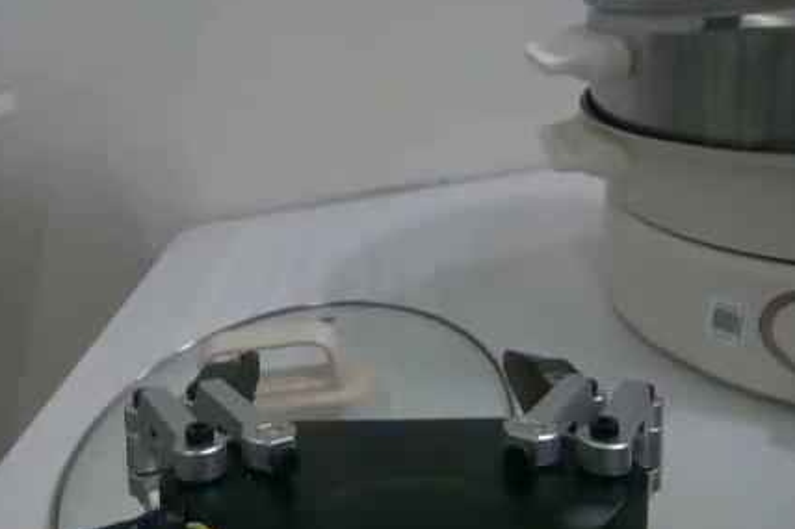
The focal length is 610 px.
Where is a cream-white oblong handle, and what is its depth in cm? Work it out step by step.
Pixel: (582, 52)
Edges: (526, 53), (628, 53)
Apparent size = 628 - 526 = 102 px
Actual size ≈ 6.0 cm
Depth = focal length · actual size / apparent size = 610 · 6.0 / 102 = 35.9 cm
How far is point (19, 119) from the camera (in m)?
0.735
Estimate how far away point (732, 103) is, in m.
0.281
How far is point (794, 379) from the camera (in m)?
0.308
